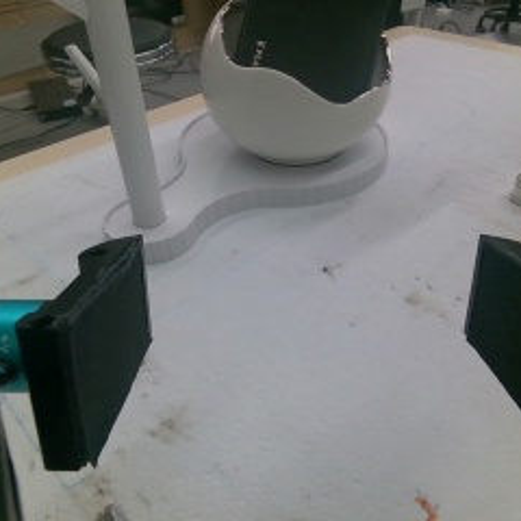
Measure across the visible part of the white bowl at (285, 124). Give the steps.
Actual size ≈ 12.5 cm
Edges: (200, 68), (380, 112)
Size in the image = sqrt((380 - 200)^2 + (112 - 68)^2) = 185 px
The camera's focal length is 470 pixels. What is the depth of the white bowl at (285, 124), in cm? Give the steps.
Distance = focal length * actual size / size in the image = 470 * 12.5 / 185 = 31.8 cm
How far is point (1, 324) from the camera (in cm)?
7.8
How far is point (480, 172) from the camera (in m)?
0.368
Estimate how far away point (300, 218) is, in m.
0.322
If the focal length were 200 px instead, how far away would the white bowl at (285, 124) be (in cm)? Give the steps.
Distance = focal length * actual size / size in the image = 200 * 12.5 / 185 = 13.5 cm
